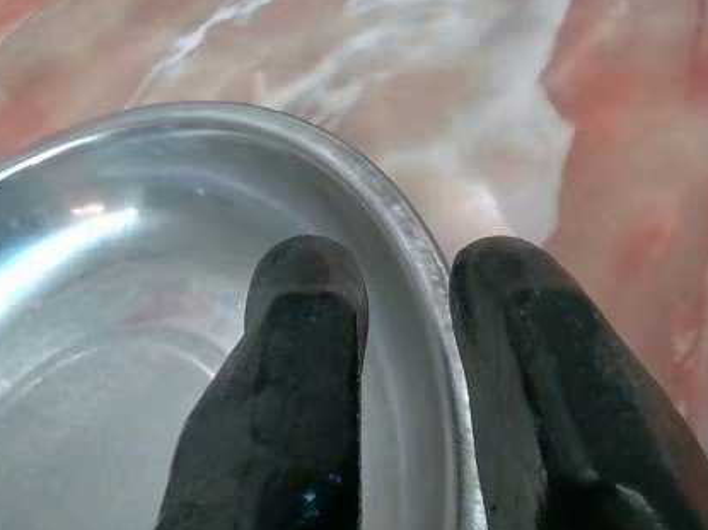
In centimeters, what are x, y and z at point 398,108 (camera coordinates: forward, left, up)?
(19.4, -1.2, 4.4)

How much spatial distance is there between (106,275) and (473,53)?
12.2cm

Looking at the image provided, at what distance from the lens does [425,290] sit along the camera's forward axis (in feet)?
0.42

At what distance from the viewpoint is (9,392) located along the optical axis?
0.19m

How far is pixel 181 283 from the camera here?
183 mm

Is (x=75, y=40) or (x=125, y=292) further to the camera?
(x=75, y=40)

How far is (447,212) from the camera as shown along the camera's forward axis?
0.534 feet

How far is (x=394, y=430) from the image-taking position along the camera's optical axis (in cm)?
13.1

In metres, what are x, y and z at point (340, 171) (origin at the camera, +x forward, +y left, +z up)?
(0.152, 0.003, 0.020)

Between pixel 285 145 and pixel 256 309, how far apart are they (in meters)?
0.09

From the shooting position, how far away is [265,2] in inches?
10.41

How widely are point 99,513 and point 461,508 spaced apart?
0.10 metres

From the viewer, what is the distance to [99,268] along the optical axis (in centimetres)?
19.6

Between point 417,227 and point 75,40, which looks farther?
point 75,40

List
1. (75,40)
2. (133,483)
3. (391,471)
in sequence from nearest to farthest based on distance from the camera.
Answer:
(391,471) < (133,483) < (75,40)

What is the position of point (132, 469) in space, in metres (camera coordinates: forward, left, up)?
(0.157, 0.051, -0.047)

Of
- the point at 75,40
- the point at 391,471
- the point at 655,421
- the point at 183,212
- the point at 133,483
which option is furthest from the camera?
the point at 75,40

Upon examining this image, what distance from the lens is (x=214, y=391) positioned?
6.8cm

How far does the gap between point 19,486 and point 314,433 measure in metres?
0.14

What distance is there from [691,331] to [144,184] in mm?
141

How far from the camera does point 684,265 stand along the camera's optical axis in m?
0.14

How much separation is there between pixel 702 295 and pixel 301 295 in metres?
0.09

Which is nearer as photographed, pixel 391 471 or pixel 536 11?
pixel 391 471
